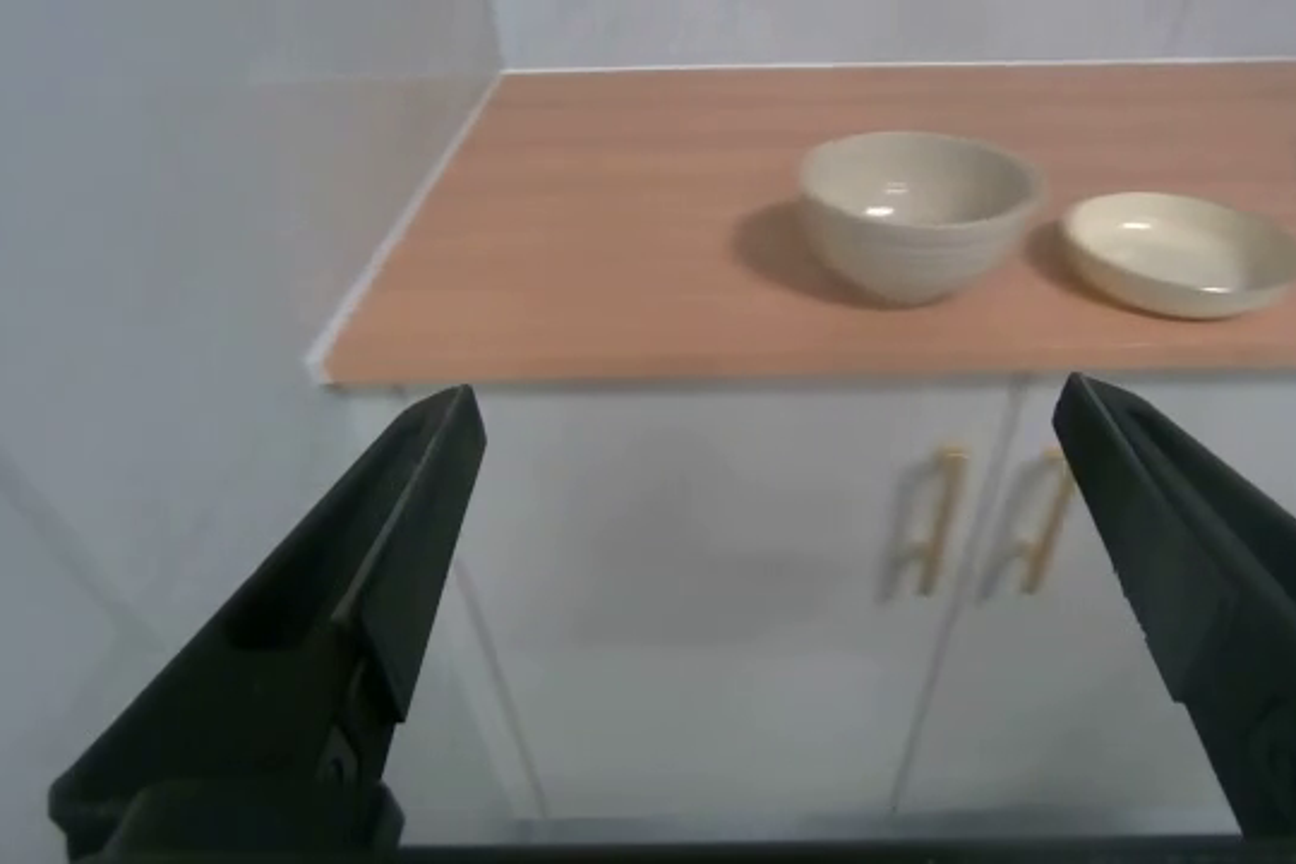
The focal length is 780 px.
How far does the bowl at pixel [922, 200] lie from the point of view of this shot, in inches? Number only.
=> 21.2
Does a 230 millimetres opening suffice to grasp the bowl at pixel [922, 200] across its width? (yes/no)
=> yes
